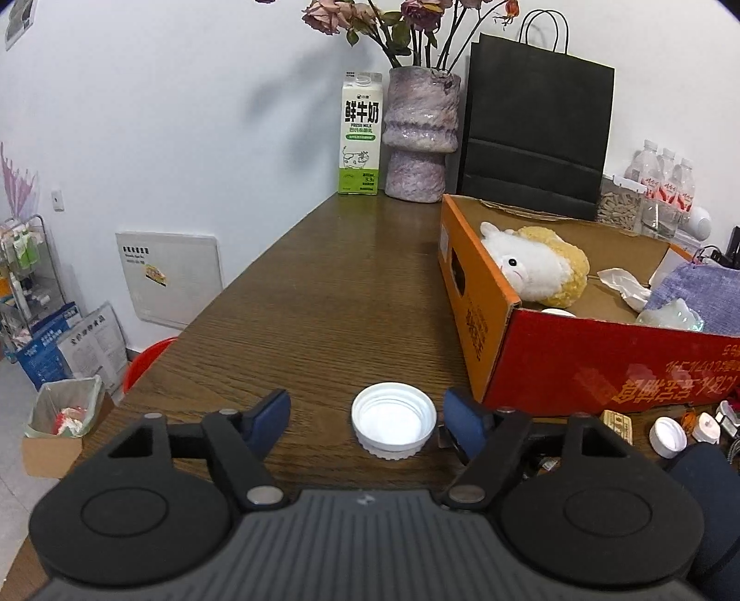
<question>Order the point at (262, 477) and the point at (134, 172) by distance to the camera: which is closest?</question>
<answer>the point at (262, 477)</answer>
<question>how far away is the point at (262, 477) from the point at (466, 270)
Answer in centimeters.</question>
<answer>around 19.4 centimetres</answer>
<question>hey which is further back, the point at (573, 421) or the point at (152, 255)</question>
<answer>the point at (152, 255)</answer>
